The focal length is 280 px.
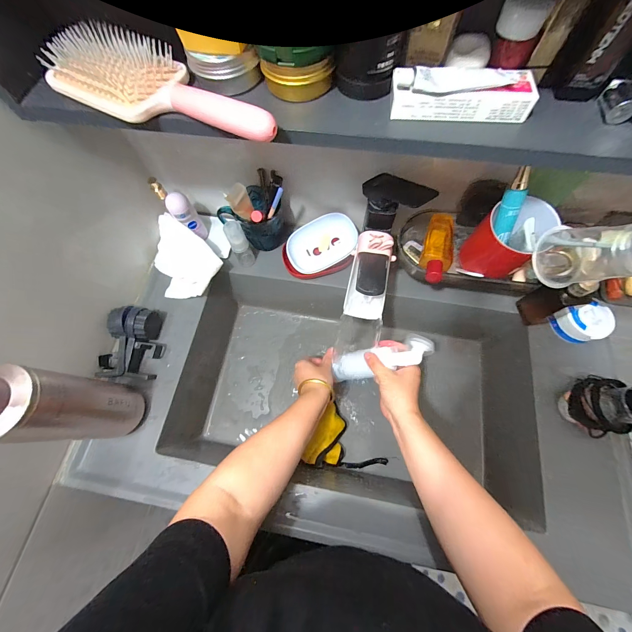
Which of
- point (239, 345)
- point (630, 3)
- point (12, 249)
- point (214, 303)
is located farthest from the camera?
point (239, 345)

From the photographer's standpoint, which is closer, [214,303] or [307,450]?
[307,450]

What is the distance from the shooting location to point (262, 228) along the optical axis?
47.2 centimetres

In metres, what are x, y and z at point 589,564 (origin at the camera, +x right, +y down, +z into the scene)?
(0.336, 0.306, 0.346)

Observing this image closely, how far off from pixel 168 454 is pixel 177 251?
33.1 cm

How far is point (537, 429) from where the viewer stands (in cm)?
41.2

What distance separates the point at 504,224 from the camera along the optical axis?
336mm

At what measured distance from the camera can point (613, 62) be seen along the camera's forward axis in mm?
226

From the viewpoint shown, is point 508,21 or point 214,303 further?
point 214,303

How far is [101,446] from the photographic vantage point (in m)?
0.421

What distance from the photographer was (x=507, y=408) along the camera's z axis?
0.479 m

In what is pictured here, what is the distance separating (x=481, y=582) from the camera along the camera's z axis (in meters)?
0.262

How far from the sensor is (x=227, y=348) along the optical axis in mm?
585

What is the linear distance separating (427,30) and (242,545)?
1.579 ft

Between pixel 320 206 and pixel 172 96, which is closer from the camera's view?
pixel 172 96

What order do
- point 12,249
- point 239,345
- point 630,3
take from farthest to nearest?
point 239,345 → point 12,249 → point 630,3

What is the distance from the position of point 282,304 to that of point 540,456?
0.503 meters

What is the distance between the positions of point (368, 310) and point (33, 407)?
396 mm

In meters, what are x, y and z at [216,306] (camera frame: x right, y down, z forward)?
(-0.187, -0.018, 0.528)

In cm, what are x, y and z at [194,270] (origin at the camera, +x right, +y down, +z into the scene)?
(-21.0, -7.9, 48.6)

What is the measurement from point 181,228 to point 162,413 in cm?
30.9

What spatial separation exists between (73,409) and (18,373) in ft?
0.214

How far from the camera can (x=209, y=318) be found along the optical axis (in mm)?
514
